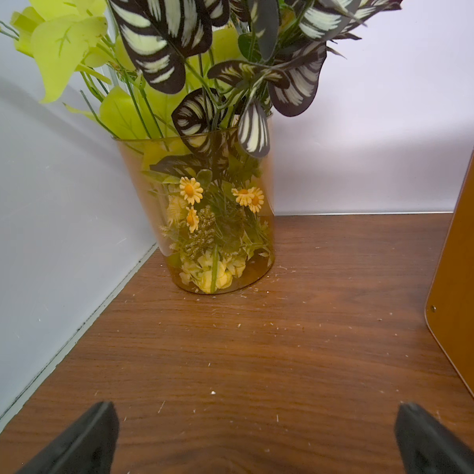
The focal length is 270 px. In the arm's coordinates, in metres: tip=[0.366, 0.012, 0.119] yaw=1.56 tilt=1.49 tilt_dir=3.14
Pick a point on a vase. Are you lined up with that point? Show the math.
Vase: at (217, 229)
Going straight down, the gripper lands: below the image
Gap right in the image ≈ -0.052 m
Gap up in the image ≈ 0.200 m
Image right, in the arm's axes = (cos(yaw), sin(yaw)) = (cos(1.56), sin(1.56)) = (0.011, 1.000)
Image up, in the arm's axes = (-sin(yaw), cos(yaw)) = (-1.000, 0.011)
Move = gap right × image right + gap up × image up = -0.052 × (0.011, 1.000) + 0.200 × (-1.000, 0.011) = (-0.201, -0.050) m
Goal = tip + move = (0.366, 0.012) + (-0.201, -0.050) = (0.165, -0.038) m
Distance to move = √((-0.201)² + (-0.050)²) = 0.207 m
Lined up (within 0.02 m)? 0.207 ≥ 0.02, so no
